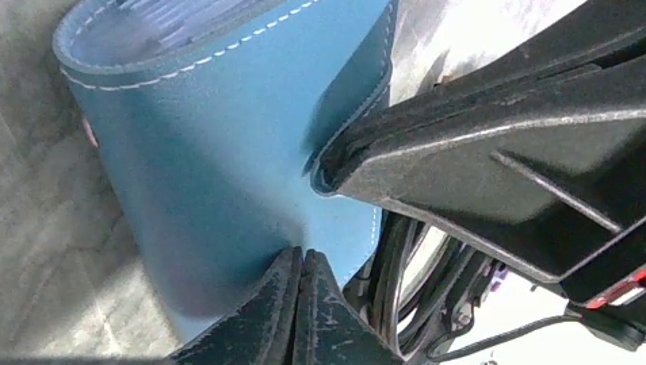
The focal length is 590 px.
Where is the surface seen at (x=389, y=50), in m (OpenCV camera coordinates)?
(0.015, -0.030, 0.135)

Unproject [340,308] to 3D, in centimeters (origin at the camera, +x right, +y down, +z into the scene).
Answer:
(0.3, 2.2, 10.1)

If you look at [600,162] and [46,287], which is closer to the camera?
[46,287]

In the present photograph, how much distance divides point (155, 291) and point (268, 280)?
0.044 meters

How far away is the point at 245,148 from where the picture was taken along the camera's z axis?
11.2 centimetres

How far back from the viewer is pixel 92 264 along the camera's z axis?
0.124 metres

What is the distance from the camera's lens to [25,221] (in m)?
0.106

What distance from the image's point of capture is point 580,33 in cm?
13.6

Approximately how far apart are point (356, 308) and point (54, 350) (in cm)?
13.9

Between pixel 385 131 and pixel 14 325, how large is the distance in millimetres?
85

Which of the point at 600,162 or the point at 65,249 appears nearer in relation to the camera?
the point at 65,249

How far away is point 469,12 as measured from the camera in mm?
237

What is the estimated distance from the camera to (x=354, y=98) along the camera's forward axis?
131mm

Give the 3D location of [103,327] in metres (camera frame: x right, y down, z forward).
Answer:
(-0.051, 0.034, 0.135)

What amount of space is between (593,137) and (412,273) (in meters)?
0.195

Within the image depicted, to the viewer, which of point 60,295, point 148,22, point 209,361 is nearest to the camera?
point 209,361

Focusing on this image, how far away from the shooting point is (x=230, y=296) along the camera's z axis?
0.455ft

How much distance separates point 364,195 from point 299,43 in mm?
39

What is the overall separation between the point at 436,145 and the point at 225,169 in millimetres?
45

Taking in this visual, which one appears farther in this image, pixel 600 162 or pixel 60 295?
pixel 600 162

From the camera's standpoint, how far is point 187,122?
3.88 inches

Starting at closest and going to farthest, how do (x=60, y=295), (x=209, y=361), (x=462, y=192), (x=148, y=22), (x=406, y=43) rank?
(x=209, y=361), (x=148, y=22), (x=60, y=295), (x=462, y=192), (x=406, y=43)

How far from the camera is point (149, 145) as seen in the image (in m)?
0.099
